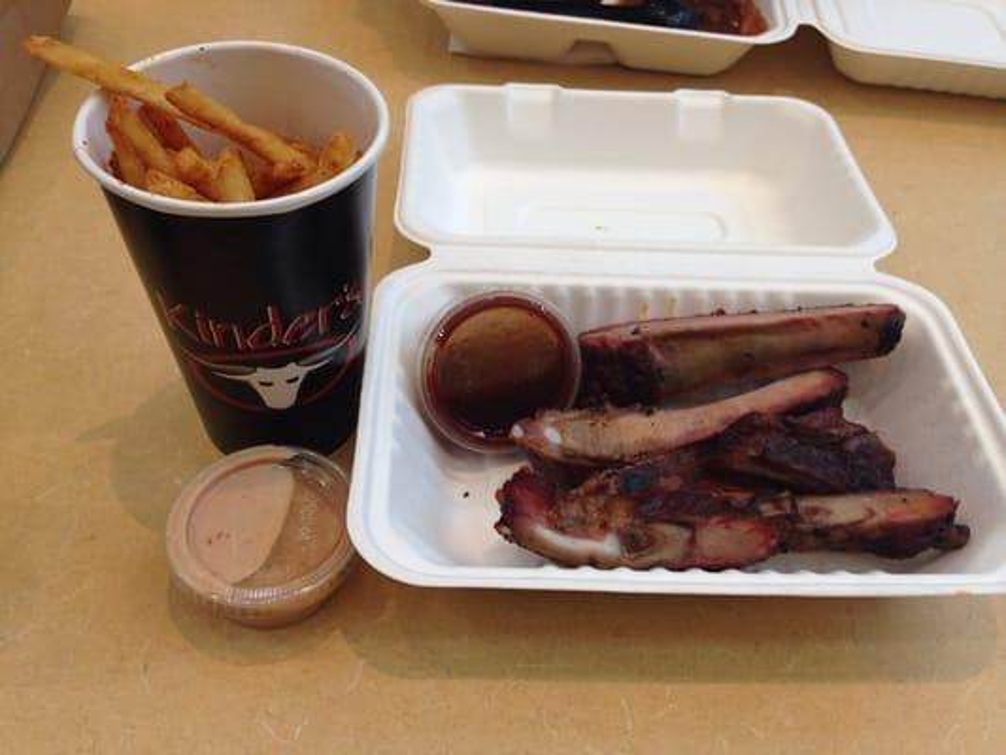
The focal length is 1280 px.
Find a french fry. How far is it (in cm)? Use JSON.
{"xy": [100, 72], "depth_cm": 37.1}
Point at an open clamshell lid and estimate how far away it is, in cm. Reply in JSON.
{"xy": [631, 176], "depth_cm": 60.5}
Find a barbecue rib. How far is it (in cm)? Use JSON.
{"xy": [716, 523], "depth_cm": 40.5}
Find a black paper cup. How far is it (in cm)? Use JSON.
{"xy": [263, 253], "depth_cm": 37.4}
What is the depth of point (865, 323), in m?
0.466
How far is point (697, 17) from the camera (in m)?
0.662
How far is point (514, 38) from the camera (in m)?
0.653
